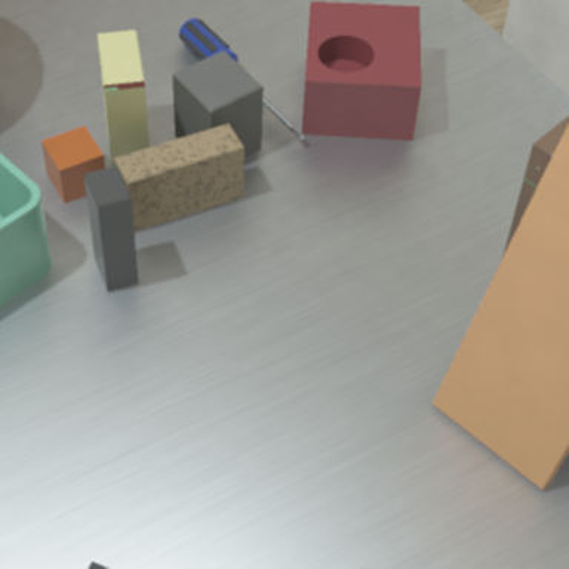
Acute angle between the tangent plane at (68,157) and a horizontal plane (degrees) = 1
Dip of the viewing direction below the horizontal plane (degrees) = 51
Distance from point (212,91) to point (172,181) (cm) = 6
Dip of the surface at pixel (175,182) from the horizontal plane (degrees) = 90
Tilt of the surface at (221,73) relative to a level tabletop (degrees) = 0
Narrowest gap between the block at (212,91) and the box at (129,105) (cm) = 2
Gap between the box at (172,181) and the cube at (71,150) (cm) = 2
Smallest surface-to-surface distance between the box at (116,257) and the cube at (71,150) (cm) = 5
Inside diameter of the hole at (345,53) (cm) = 3
